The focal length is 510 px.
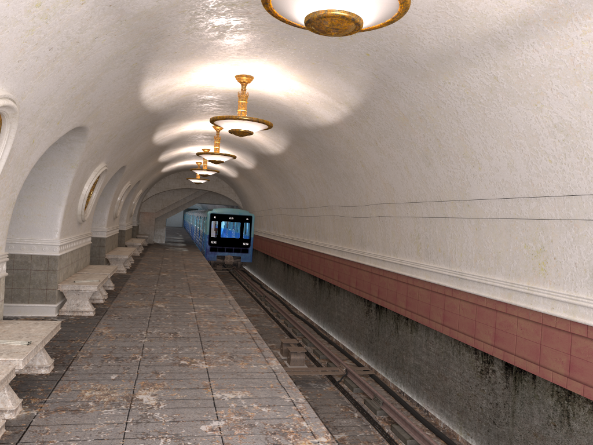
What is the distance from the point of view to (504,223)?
5.99 meters

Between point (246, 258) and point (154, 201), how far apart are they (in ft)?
23.0

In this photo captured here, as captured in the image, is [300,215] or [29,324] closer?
[29,324]

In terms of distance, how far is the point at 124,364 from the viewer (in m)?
5.91

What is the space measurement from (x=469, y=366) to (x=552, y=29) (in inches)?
175

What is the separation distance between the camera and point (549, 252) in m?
5.32

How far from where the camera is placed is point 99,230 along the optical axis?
13987mm

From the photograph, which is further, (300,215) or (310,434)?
(300,215)

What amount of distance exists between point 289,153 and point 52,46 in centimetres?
893

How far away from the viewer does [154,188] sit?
26410mm

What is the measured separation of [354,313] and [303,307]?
4.30 m

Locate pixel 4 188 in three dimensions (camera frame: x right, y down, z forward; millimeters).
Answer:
(-2911, -344, 5127)

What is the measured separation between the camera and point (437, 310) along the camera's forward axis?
7534 millimetres

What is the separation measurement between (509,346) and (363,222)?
4865mm

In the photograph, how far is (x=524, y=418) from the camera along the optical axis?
5735 mm

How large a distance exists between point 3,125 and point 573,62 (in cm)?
470

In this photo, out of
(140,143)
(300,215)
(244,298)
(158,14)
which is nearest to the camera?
(158,14)

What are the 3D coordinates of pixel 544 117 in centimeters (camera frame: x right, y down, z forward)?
(230, -97, 477)

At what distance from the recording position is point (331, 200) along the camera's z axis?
12.1 m

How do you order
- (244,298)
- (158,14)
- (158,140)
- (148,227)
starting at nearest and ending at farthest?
(158,14), (158,140), (244,298), (148,227)

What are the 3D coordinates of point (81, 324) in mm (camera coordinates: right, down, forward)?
(-3261, 1540, 7783)

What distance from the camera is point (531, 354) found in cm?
555

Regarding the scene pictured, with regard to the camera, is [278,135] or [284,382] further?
[278,135]
